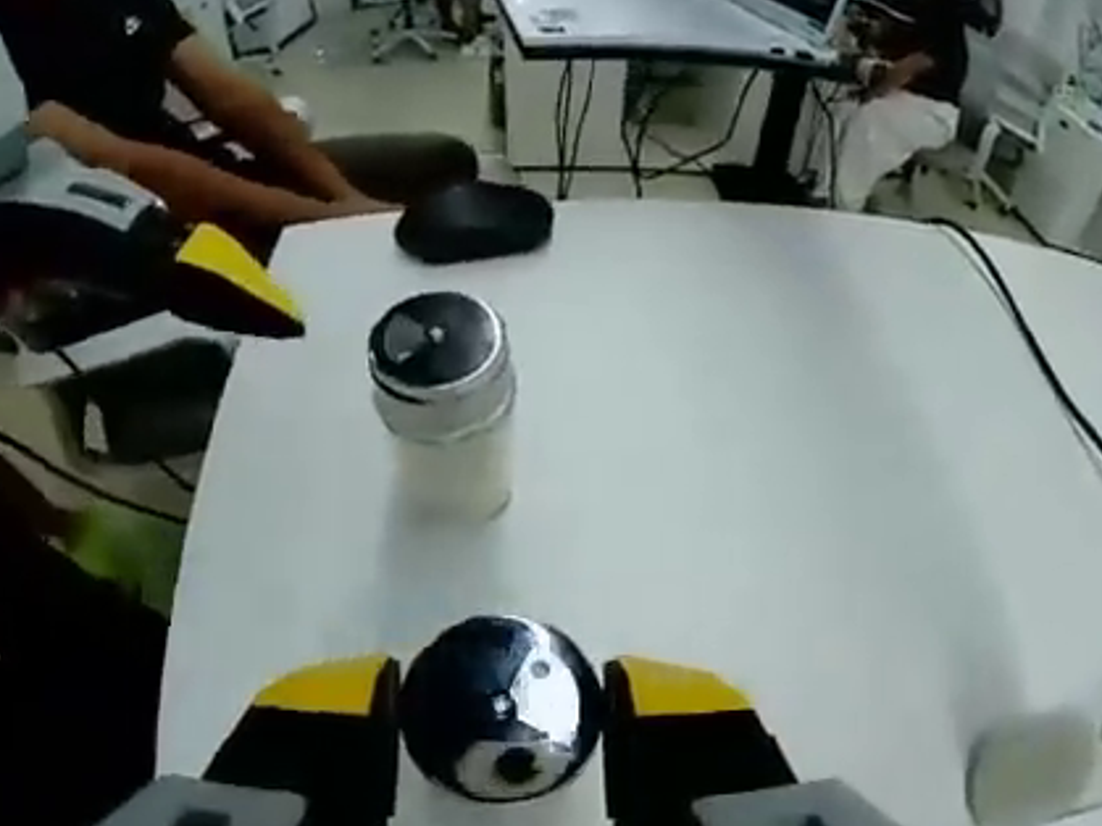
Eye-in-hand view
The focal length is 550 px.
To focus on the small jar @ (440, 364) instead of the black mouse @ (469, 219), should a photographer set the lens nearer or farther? Nearer.
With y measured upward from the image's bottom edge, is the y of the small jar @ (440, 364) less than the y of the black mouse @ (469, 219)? Yes.
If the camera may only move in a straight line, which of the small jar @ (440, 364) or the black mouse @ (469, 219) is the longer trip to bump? The black mouse.
